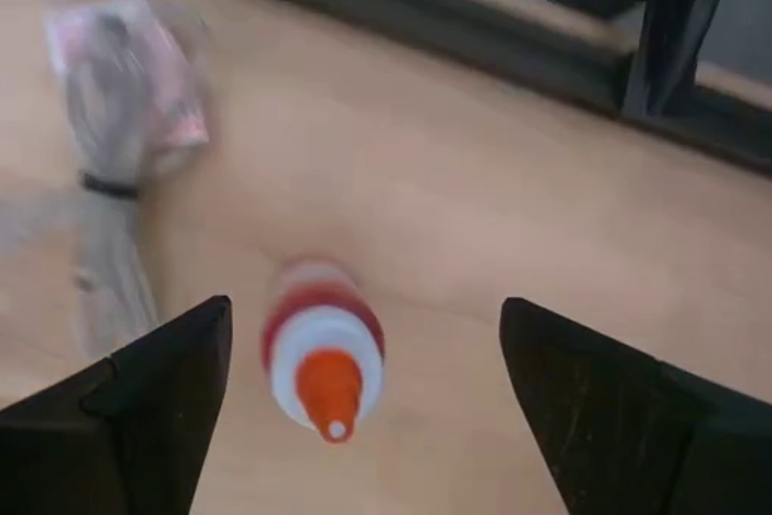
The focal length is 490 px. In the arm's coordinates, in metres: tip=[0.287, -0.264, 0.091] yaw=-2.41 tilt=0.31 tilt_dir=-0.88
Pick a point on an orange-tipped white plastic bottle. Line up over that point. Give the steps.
Orange-tipped white plastic bottle: at (323, 341)
Going straight down, the gripper lands at: (370, 320)
Error right in the image ~ -0.012 m
Error up in the image ~ -0.004 m
Image right, in the arm's axes = (cos(yaw), sin(yaw)) = (cos(-2.41), sin(-2.41)) = (-0.744, -0.668)
Image up, in the arm's axes = (-sin(yaw), cos(yaw)) = (0.668, -0.744)
Move = error right * image right + error up * image up = -0.012 * (-0.744, -0.668) + (-0.004) * (0.668, -0.744) = (0.006, 0.011) m
Target = tip + move = (0.287, -0.264) + (0.006, 0.011) = (0.293, -0.253) m
Length of the move = sqrt(0.006**2 + 0.011**2) = 0.013 m
Already lined up (within 0.02 m)? 0.013 < 0.02, so yes
